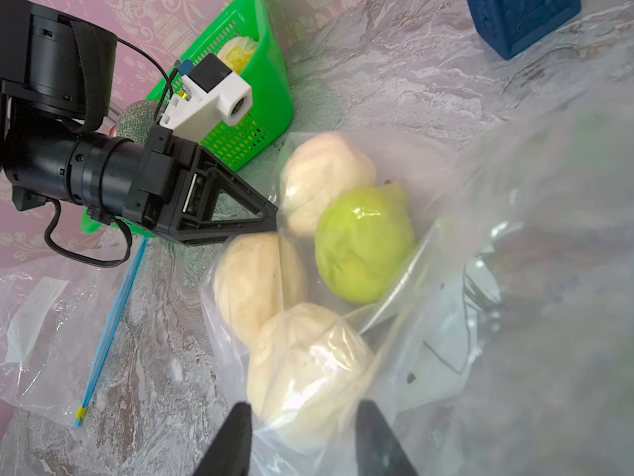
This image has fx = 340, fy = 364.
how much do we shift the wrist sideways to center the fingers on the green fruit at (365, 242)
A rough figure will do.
Right 39 mm.
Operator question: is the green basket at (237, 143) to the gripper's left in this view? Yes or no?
Yes.
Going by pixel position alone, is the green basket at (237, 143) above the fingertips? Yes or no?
Yes.
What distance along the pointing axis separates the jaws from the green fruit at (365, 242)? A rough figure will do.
123 mm.
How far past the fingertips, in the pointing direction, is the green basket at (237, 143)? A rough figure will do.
363 mm.
